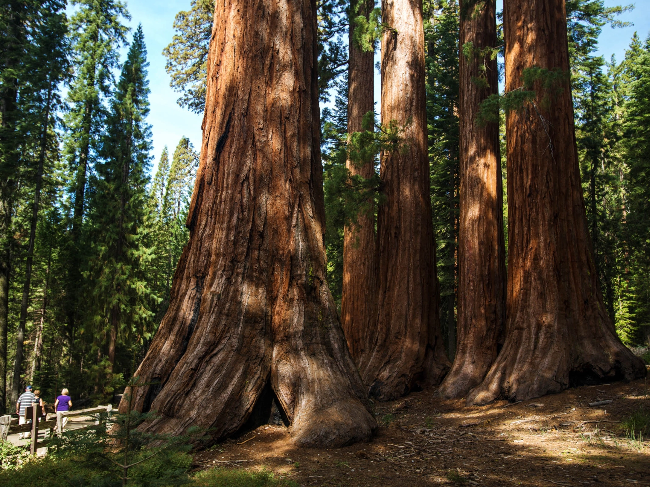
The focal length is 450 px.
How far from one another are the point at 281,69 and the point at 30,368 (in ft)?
125

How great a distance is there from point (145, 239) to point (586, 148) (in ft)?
89.7

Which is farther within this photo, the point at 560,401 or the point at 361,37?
the point at 361,37

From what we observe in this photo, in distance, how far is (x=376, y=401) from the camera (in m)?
9.00

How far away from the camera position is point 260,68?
20.1ft

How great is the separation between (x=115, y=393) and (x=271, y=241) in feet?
55.5

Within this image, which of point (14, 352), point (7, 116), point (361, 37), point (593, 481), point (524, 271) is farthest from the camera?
point (14, 352)

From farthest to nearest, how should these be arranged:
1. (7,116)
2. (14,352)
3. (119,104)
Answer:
(14,352) → (119,104) → (7,116)

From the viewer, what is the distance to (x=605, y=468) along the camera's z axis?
12.7 feet

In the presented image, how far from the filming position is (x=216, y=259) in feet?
18.0

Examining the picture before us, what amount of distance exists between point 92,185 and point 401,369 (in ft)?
75.7

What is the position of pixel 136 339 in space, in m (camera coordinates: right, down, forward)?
(-11.24, 5.69, 26.70)

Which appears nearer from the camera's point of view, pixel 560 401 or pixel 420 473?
pixel 420 473

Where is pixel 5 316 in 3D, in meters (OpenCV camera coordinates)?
(-14.11, 3.22, 19.77)

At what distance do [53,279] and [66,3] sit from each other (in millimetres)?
16468

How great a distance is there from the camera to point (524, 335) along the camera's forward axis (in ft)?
23.9

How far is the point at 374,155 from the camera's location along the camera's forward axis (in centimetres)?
1038

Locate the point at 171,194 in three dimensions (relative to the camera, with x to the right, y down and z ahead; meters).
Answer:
(-18.92, -6.03, 55.38)

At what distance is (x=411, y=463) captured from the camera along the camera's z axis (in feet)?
14.3

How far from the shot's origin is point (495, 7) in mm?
11189

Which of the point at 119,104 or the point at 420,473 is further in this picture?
the point at 119,104

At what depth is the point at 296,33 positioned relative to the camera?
6374mm

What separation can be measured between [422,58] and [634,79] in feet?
108
